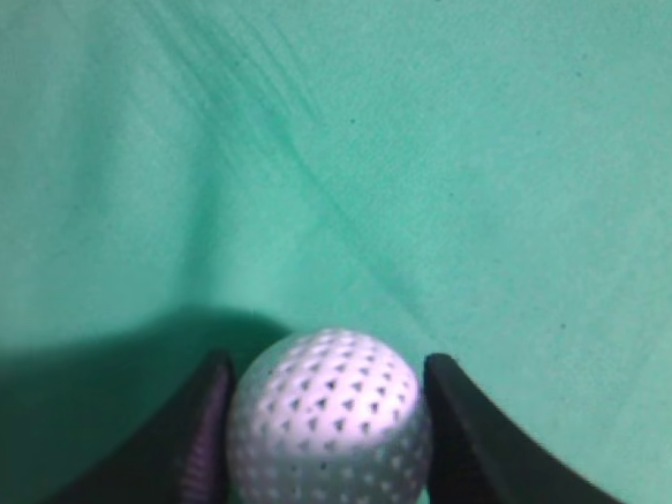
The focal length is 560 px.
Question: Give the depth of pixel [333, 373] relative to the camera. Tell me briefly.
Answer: 4.1 inches or so.

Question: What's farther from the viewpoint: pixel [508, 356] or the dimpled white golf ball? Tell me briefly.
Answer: Pixel [508, 356] is further.

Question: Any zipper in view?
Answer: No

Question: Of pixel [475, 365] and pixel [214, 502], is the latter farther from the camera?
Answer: No

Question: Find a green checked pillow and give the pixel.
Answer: This photo doesn't show any green checked pillow.

